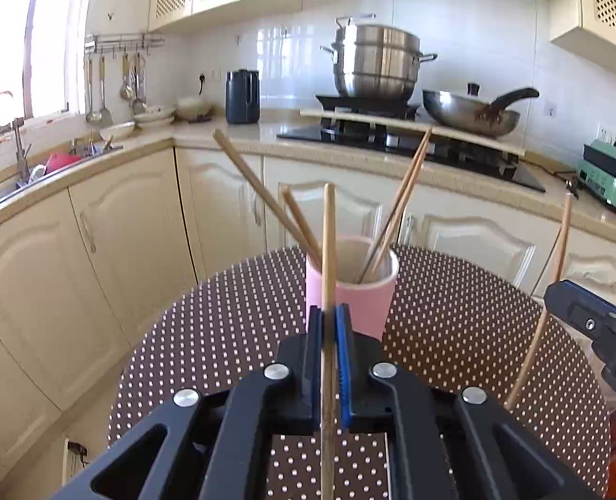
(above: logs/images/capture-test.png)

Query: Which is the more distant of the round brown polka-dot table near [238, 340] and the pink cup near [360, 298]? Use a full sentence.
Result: Between the round brown polka-dot table near [238, 340] and the pink cup near [360, 298], the object deeper in the scene is the round brown polka-dot table.
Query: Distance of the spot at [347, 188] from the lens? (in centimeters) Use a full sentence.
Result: The spot at [347, 188] lies at roughly 71.8 cm from the camera.
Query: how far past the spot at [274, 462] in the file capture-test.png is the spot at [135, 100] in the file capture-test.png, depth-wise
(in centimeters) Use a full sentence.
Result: From the viewpoint, the spot at [135, 100] in the file capture-test.png is farther than the spot at [274, 462] in the file capture-test.png by approximately 97.2 cm.
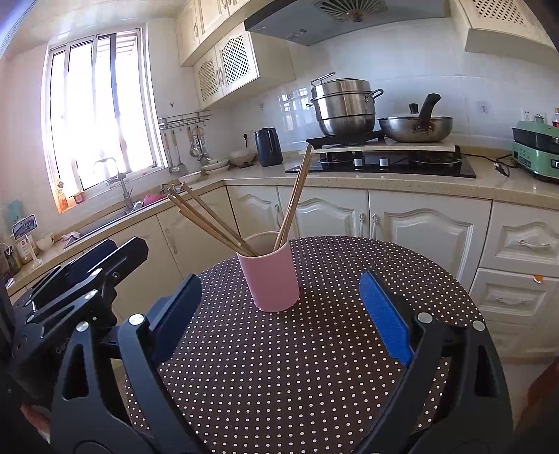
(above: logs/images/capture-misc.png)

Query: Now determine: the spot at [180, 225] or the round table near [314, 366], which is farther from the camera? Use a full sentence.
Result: In terms of distance to the camera, between the spot at [180, 225] and the round table near [314, 366] the larger belongs to the spot at [180, 225].
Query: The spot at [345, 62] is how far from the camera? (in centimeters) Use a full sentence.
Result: The camera sees the spot at [345, 62] at a depth of 97.4 cm.
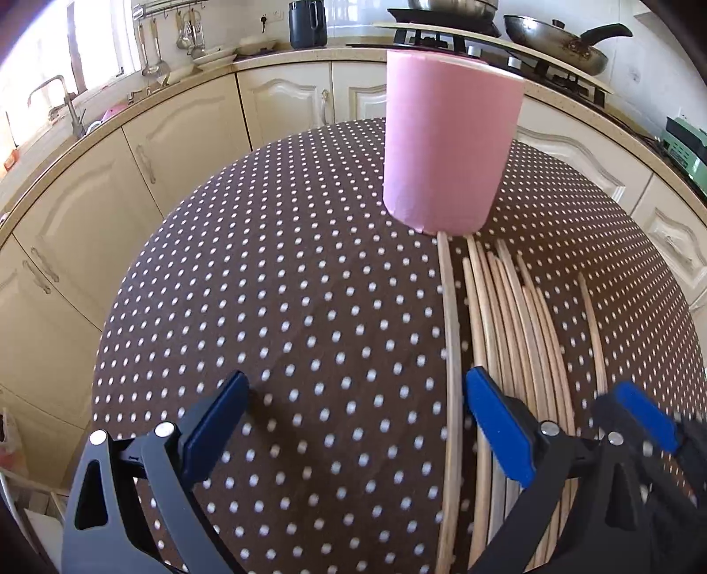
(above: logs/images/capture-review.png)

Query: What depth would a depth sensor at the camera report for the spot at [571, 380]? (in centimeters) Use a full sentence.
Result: The distance between the lens and the spot at [571, 380] is 10.9 cm.
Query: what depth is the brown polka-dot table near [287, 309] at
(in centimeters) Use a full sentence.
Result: The depth at the brown polka-dot table near [287, 309] is 14.0 cm.
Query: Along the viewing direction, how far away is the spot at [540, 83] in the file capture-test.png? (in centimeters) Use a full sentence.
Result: Looking through the camera, the spot at [540, 83] in the file capture-test.png is about 70.6 cm away.
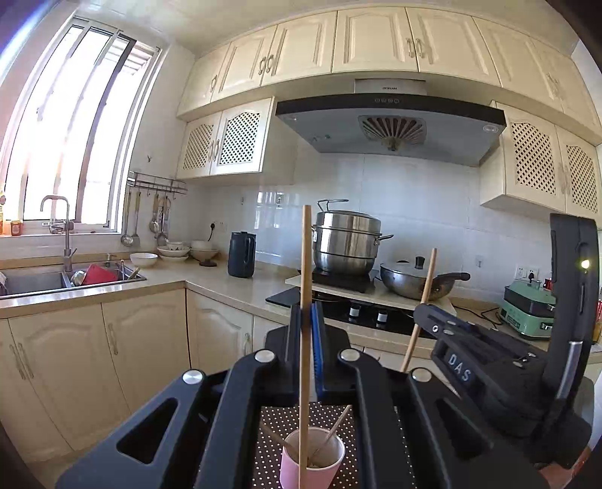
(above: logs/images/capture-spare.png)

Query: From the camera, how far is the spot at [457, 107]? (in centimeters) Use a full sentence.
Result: The spot at [457, 107] has a depth from the camera of 53.4 cm.
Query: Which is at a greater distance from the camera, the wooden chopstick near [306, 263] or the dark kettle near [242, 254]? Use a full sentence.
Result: Looking at the wooden chopstick near [306, 263] and the dark kettle near [242, 254], the one further back is the dark kettle.
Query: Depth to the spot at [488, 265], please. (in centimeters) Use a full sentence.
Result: In this image, the depth of the spot at [488, 265] is roughly 91.7 cm.
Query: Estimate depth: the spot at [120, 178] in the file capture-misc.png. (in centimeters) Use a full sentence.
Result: In camera coordinates, the spot at [120, 178] in the file capture-misc.png has a depth of 108.6 cm.
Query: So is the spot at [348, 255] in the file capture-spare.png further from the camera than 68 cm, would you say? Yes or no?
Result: yes
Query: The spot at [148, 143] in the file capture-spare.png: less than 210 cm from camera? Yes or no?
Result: yes
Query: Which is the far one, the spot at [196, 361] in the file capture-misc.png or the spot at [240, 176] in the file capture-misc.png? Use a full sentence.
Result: Measured from the camera, the farther of the spot at [196, 361] in the file capture-misc.png and the spot at [240, 176] in the file capture-misc.png is the spot at [240, 176] in the file capture-misc.png.
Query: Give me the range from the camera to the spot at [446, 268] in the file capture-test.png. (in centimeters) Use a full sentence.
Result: Relative to the camera, the spot at [446, 268] in the file capture-test.png sits at a depth of 42.4 cm.
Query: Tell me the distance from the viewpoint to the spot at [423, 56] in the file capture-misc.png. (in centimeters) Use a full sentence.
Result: The depth of the spot at [423, 56] in the file capture-misc.png is 66.7 cm.
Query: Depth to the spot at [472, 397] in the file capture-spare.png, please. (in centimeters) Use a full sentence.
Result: From the lens, the spot at [472, 397] in the file capture-spare.png is about 6.6 cm away.
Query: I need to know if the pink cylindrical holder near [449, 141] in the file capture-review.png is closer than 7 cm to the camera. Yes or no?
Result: no
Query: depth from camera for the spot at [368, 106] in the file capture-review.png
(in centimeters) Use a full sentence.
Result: In camera coordinates, the spot at [368, 106] in the file capture-review.png has a depth of 57.4 cm.
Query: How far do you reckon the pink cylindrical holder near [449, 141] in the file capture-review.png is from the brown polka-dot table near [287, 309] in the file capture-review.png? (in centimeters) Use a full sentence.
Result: The distance of the pink cylindrical holder near [449, 141] in the file capture-review.png from the brown polka-dot table near [287, 309] in the file capture-review.png is about 12.2 cm.
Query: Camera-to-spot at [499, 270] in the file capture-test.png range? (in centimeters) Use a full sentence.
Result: Judging by eye, the spot at [499, 270] in the file capture-test.png is 62.3 cm from the camera.
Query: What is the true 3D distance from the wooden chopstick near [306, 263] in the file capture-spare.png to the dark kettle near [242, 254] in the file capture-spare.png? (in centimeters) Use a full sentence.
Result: The wooden chopstick near [306, 263] in the file capture-spare.png and the dark kettle near [242, 254] in the file capture-spare.png sit about 105.2 cm from each other.
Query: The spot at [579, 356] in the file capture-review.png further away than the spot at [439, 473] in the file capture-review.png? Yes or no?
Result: yes
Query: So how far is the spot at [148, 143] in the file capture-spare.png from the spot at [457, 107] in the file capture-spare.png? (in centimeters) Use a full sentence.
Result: The direct distance between the spot at [148, 143] in the file capture-spare.png and the spot at [457, 107] in the file capture-spare.png works out to 163.0 cm.
